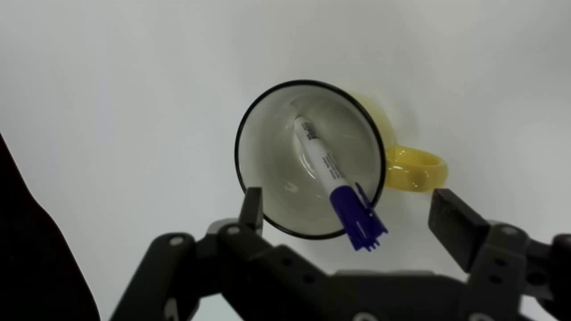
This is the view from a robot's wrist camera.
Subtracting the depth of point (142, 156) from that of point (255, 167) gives -149mm.
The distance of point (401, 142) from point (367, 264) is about 111mm.
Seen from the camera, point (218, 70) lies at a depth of 310mm.
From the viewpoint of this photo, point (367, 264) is 286mm away.
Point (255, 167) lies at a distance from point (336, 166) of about 55mm.
